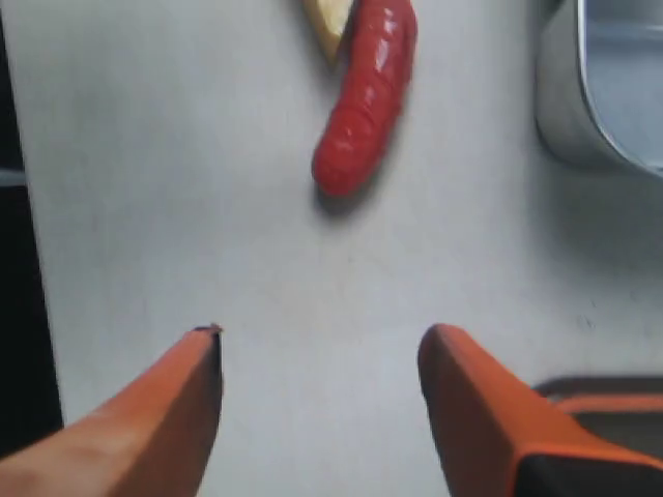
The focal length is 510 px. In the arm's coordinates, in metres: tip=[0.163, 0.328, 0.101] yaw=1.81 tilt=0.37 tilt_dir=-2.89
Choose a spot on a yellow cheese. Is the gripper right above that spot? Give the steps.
Yellow cheese: at (328, 20)
Spot straight below the gripper: (324, 301)
Offset right in the image ≈ -0.001 m
Offset up in the image ≈ 0.117 m
Image right, in the arm's axes = (cos(yaw), sin(yaw)) = (cos(1.81), sin(1.81)) = (-0.237, 0.972)
Image up, in the arm's axes = (-sin(yaw), cos(yaw)) = (-0.972, -0.237)
Move = offset right · image right + offset up · image up = -0.001 · (-0.237, 0.972) + 0.117 · (-0.972, -0.237) = (-0.113, -0.029) m
Target = tip + move = (0.163, 0.328) + (-0.113, -0.029) = (0.050, 0.299) m
Distance to move = √((-0.113)² + (-0.029)²) = 0.117 m
Lined up (within 0.02 m)? 0.117 ≥ 0.02, so no
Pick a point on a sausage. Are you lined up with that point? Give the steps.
Sausage: at (368, 97)
Spot straight below the gripper: (324, 301)
Offset right in the image ≈ 0.015 m
Offset up in the image ≈ 0.086 m
Image right, in the arm's axes = (cos(yaw), sin(yaw)) = (cos(1.81), sin(1.81)) = (-0.237, 0.972)
Image up, in the arm's axes = (-sin(yaw), cos(yaw)) = (-0.972, -0.237)
Move = offset right · image right + offset up · image up = 0.015 · (-0.237, 0.972) + 0.086 · (-0.972, -0.237) = (-0.087, -0.006) m
Target = tip + move = (0.163, 0.328) + (-0.087, -0.006) = (0.076, 0.322) m
Distance to move = √((-0.087)² + (-0.006)²) = 0.087 m
Lined up (within 0.02 m)? 0.087 ≥ 0.02, so no
